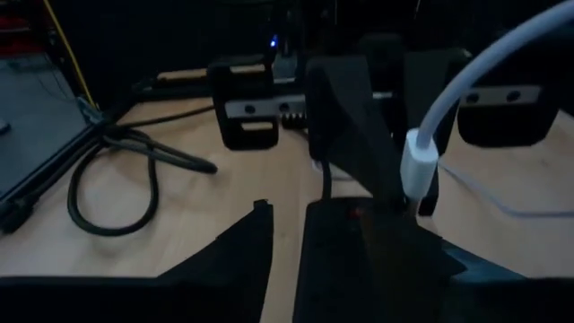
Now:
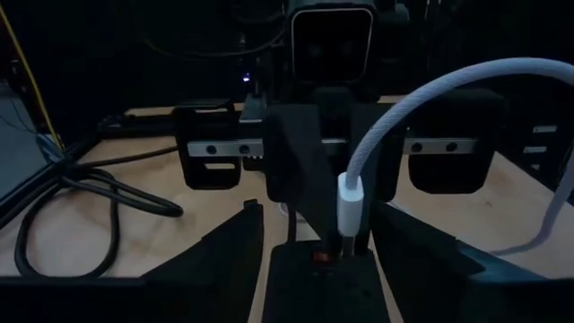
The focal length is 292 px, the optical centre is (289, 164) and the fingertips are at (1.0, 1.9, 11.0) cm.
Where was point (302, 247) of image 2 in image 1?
[338, 203]
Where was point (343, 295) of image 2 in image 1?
[385, 250]
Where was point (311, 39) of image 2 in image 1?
out of view
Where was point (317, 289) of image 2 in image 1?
[353, 244]
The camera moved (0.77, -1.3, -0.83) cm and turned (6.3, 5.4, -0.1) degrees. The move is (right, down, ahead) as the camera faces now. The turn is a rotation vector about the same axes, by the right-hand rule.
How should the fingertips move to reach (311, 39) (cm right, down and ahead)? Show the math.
Same point in image 1: out of view, so can't triangulate
Depth by eye ≈ 16.5 cm
Right of the camera = (x - centre x) × depth / focal length = (311 - 289) × 16.5 / 292 = 1.2 cm
Down from the camera = (y - centre y) × depth / focal length = (39 - 164) × 16.5 / 292 = -7.1 cm
From the fingertips = (right, down, depth) - fingertips = (1.2, -7.1, 16.5) - (1.0, 1.9, 11.0) = (0.2, -9.0, 5.5) cm
Would the fingertips close on that exact spot? no
